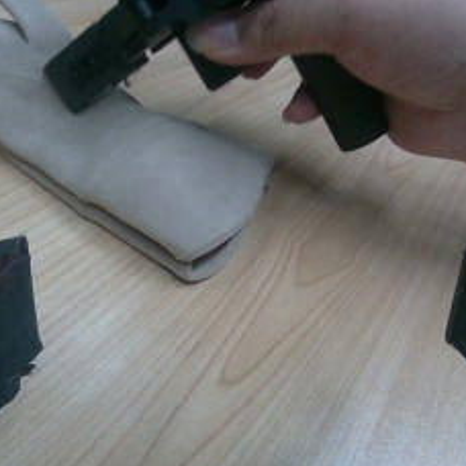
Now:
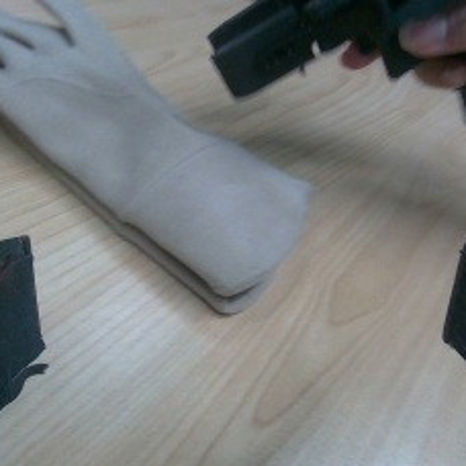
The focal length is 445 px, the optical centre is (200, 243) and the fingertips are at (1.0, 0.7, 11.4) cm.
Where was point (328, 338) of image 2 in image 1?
[294, 298]
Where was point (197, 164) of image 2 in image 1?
[151, 139]
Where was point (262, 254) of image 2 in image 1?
[221, 218]
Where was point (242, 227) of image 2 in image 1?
[200, 195]
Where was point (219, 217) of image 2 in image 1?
[176, 186]
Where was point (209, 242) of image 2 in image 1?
[169, 213]
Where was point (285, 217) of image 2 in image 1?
[243, 184]
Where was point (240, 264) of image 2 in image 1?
[199, 228]
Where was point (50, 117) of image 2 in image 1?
[7, 110]
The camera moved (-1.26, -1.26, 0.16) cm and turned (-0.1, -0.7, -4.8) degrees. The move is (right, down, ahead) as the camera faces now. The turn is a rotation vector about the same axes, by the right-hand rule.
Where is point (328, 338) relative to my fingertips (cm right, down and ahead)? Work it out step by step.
Match in image 1: (294, 298)
Lens distortion: small
Corrected for the turn = (294, 298) rotated by (0.1, 0.7, 4.8) degrees = (295, 305)
Disparity in x = 295 − 328 = -33 px
Pixels from centre = 295 − 200 = 95 px
Depth = (focal length × move right − pixels from centre × move ahead) / disparity = (445 × (-1.26) − 95 × 0.16) / (-33) = (-560.7 − 15.2) / (-33) = -575.9 / (-33) = 17.5 cm
Right of the camera = (x − centre x) × depth / focal length = (328 − 200) × 17.5 / 445 = 5.0 cm
Down from the camera = (y − centre y) × depth / focal length = (338 − 243) × 17.5 / 445 = 3.7 cm
Offset = (right, down, depth) − fingertips = (5.0, 3.7, 17.5) − (1.0, 0.7, 11.4) = (4.0, 3.0, 6.1) cm
Would the fingertips close on that exact spot? no
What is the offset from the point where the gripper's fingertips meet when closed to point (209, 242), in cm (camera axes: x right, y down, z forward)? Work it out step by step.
Match in image 1: (169, 213)
Lens distortion: small
Corrected for the turn = (169, 213) rotated by (0.1, 0.7, 4.8) degrees = (177, 210)
Disparity in x = 177 − 209 = -32 px
Pixels from centre = 177 − 200 = -23 px
Depth = (focal length × move right − pixels from centre × move ahead) / disparity = (445 × (-1.26) − (-23) × 0.16) / (-32) = (-560.7 − (-3.68)) / (-32) = -557.02 / (-32) = 17.4 cm
Right of the camera = (x − centre x) × depth / focal length = (209 − 200) × 17.4 / 445 = 0.4 cm
Down from the camera = (y − centre y) × depth / focal length = (242 − 243) × 17.4 / 445 = 0.0 cm
Offset = (right, down, depth) − fingertips = (0.4, 0.0, 17.4) − (1.0, 0.7, 11.4) = (-0.6, -0.7, 6.0) cm
Would the fingertips close on that exact spot? no
